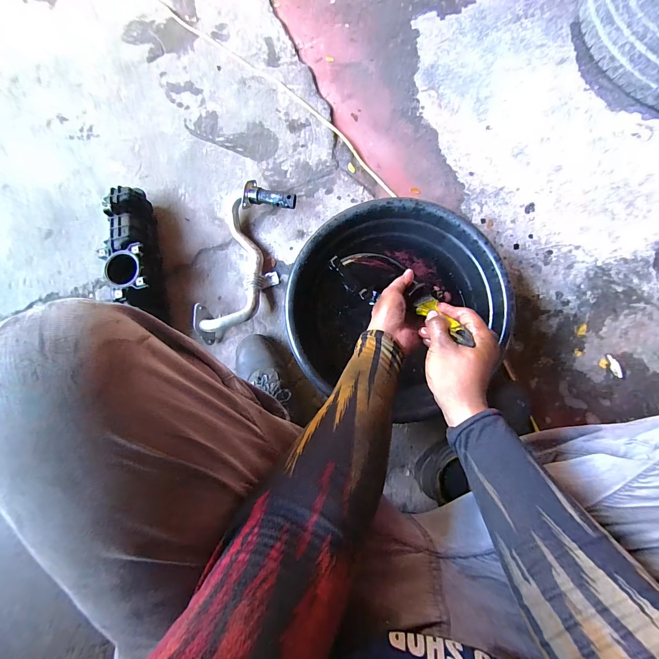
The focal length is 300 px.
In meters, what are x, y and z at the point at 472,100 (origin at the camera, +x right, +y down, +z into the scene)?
(0.329, -0.529, 0.696)

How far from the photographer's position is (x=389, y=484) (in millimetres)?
611

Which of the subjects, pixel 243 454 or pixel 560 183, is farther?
pixel 560 183

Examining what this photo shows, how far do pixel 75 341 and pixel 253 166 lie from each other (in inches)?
25.49

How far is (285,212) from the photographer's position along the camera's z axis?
691 millimetres

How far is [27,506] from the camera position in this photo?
16.9cm

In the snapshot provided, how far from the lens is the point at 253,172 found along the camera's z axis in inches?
27.46

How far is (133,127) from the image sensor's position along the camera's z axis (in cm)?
72.8

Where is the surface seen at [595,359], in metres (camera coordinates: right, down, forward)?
(0.548, 0.062, 0.621)

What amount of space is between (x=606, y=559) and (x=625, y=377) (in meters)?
0.562

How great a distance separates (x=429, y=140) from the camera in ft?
2.288

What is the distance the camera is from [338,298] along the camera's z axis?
0.622 metres

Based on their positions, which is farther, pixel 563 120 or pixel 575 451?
pixel 563 120

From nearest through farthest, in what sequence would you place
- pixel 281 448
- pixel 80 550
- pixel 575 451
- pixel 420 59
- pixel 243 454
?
pixel 80 550, pixel 243 454, pixel 281 448, pixel 575 451, pixel 420 59

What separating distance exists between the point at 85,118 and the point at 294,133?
509mm

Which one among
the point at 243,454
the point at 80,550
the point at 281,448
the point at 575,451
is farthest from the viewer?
the point at 575,451

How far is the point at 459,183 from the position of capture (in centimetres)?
67.9

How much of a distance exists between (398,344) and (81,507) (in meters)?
0.334

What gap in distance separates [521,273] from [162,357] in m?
0.701

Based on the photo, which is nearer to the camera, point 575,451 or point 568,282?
point 575,451

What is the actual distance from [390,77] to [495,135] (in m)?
0.282

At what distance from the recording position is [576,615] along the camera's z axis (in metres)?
0.207

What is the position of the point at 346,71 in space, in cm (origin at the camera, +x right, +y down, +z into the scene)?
(4.2, -61.7, 72.2)
